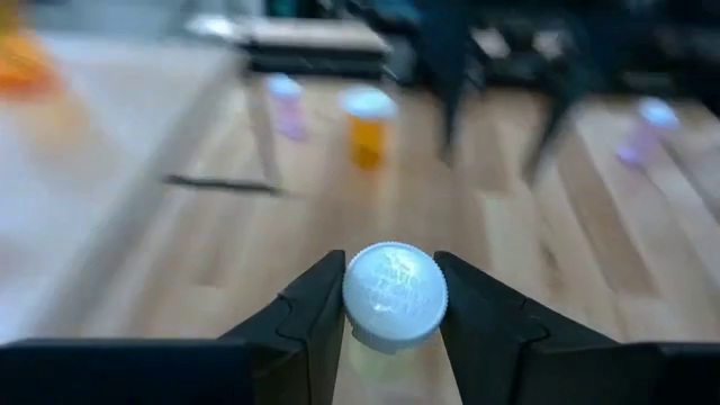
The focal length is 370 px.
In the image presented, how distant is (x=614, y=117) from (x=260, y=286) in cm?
46.9

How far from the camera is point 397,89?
496 millimetres

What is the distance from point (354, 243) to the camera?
323 mm

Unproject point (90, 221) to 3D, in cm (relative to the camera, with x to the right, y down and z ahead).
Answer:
(-11.4, 0.6, 15.0)

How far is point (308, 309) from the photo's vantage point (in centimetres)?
6.8

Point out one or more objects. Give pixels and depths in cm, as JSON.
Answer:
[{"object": "white cap", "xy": [395, 270], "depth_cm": 9.0}, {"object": "pale yellow medicine bottle", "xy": [393, 295], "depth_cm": 8.6}]

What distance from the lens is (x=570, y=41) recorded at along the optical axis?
0.624 ft

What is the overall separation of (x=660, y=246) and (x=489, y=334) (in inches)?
13.79

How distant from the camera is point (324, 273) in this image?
0.284ft

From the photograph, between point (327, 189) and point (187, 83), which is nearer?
point (187, 83)

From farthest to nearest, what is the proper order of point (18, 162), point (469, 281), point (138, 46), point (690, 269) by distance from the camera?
point (690, 269), point (138, 46), point (18, 162), point (469, 281)

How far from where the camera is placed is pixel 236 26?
0.601 metres

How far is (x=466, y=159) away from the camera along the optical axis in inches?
15.75

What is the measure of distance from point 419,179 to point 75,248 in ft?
0.970

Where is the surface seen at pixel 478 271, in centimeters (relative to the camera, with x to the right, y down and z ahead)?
(2.9, 1.6, 9.0)

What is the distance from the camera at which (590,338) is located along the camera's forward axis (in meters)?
0.060

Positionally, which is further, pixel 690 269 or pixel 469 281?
pixel 690 269

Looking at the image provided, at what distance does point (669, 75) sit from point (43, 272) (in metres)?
0.675
